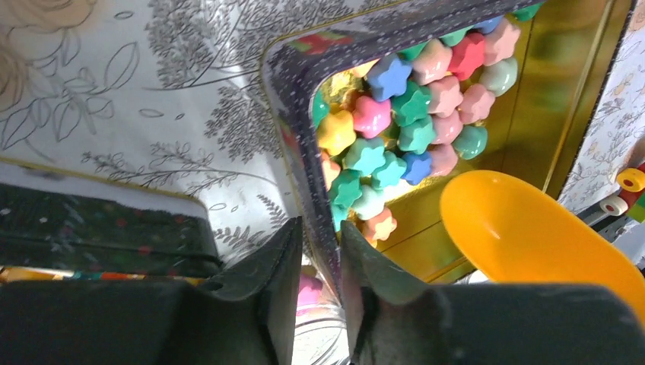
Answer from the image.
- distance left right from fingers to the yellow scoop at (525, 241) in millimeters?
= right by 119
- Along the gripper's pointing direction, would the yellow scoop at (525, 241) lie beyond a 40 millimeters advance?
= No.
